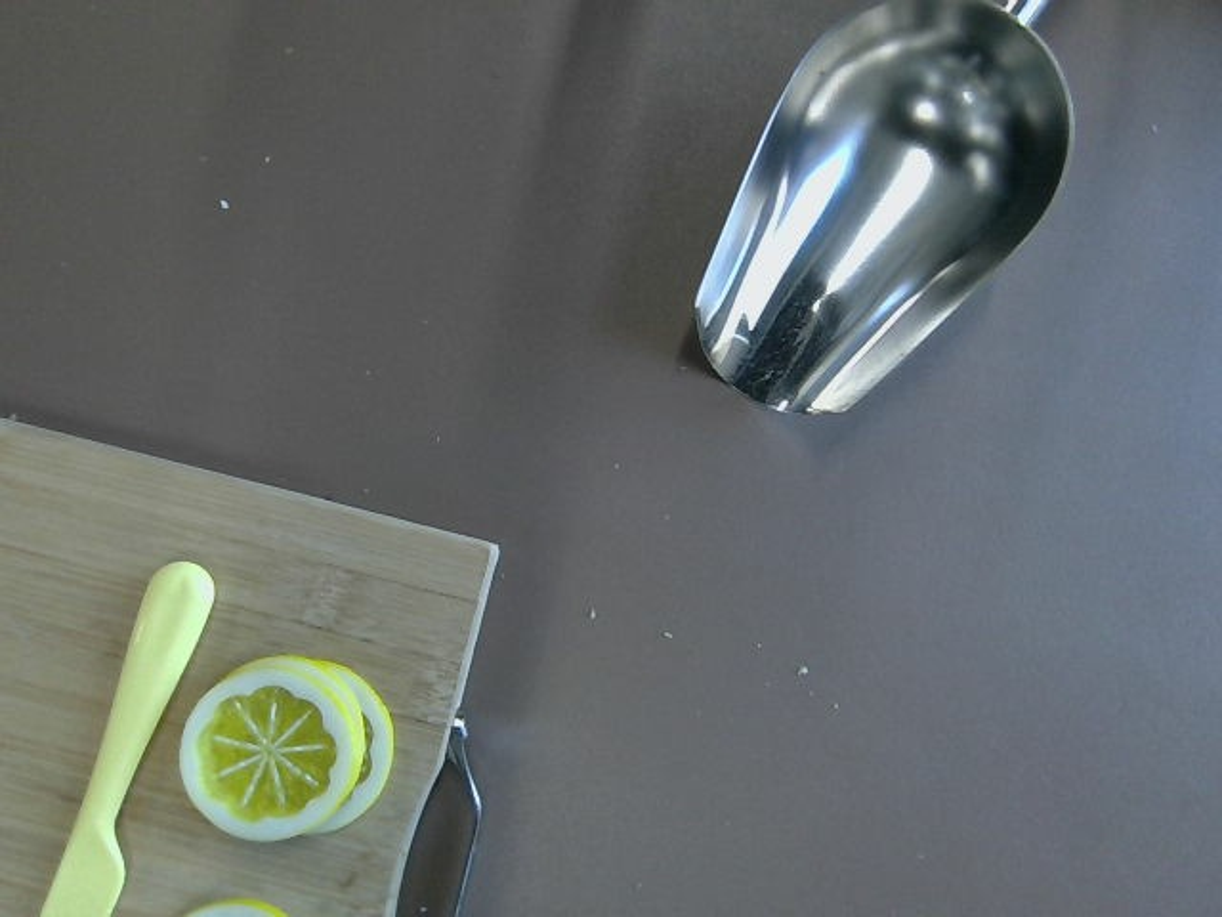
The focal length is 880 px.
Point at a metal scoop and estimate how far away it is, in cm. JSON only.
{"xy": [913, 148], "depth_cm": 31.7}
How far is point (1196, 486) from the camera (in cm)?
33.3
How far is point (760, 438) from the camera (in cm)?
33.2
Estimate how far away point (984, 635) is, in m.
0.330
